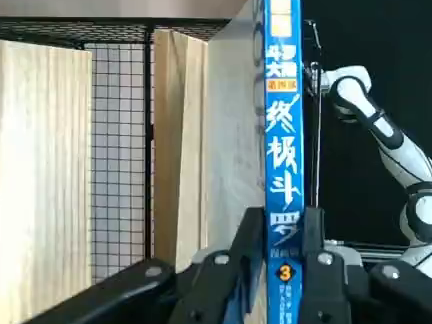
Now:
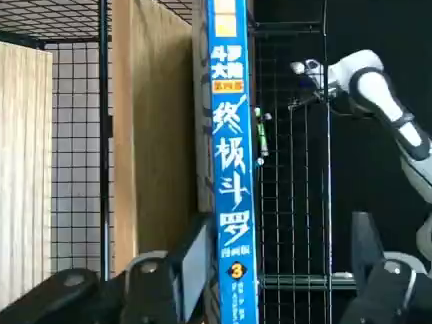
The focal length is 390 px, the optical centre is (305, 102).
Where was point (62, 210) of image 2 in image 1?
[98, 183]
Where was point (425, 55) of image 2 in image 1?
[427, 44]
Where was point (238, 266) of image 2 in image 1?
moved
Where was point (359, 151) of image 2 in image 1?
[358, 133]
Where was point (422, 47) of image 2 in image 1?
[425, 36]
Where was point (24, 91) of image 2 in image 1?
[71, 87]
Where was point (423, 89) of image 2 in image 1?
[423, 77]
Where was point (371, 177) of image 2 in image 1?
[368, 158]
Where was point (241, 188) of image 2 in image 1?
moved
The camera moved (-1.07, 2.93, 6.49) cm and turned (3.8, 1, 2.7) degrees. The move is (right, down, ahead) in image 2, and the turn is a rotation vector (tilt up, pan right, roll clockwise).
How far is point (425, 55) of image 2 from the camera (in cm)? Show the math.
Same point in image 1: (427, 44)
Lens distortion: small
Without the rotation = (427, 44) rotated by (-3.8, -1, -2.7) degrees = (416, 65)
Shift in y = 65 − 55 = 10 px
Pixels from centre = 65 − 102 = -37 px
Depth = (focal length × move down − pixels from centre × move ahead) / shift = (390 × 2.93 − (-37) × 6.49) / 10 = (1142.7 − (-240.13)) / 10 = 1382.83 / 10 = 138.3 cm
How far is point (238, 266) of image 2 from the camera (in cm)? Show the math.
Same point in image 1: it moved, so can't triangulate
Depth by eye ≈ 14.3 cm
